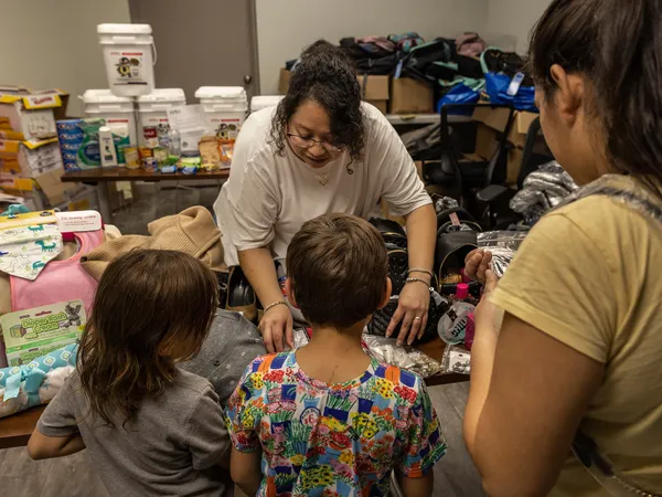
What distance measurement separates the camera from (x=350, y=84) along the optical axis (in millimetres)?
1464

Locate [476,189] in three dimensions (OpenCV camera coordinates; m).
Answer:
(1.07, -0.44, 3.92)

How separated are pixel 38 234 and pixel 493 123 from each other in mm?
3222

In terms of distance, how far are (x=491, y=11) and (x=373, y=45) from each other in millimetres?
1411

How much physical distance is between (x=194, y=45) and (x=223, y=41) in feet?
0.85

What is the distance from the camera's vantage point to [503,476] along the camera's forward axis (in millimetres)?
684

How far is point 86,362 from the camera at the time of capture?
3.41ft

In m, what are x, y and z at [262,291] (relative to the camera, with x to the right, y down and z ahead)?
(-0.20, 0.12, 1.59)

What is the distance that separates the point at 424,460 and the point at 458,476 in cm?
109

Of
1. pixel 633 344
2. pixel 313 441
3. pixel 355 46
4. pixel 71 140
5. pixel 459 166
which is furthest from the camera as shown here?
pixel 355 46

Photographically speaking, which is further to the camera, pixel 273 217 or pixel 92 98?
pixel 92 98

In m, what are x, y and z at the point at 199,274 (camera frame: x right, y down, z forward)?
(-0.25, 0.05, 1.05)

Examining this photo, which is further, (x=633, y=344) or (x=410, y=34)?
(x=410, y=34)

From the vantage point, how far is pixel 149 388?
1030mm

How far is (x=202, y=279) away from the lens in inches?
41.6

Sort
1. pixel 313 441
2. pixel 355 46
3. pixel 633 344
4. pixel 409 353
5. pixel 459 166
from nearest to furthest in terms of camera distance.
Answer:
pixel 633 344 < pixel 313 441 < pixel 409 353 < pixel 459 166 < pixel 355 46

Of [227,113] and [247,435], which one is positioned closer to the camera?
[247,435]

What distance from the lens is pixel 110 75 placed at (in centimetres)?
327

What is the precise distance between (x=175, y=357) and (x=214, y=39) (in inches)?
179

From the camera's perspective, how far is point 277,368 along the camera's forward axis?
1017 millimetres

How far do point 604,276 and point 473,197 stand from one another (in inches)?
138

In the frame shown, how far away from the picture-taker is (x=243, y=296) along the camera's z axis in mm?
1666

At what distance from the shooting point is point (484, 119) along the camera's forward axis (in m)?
4.14
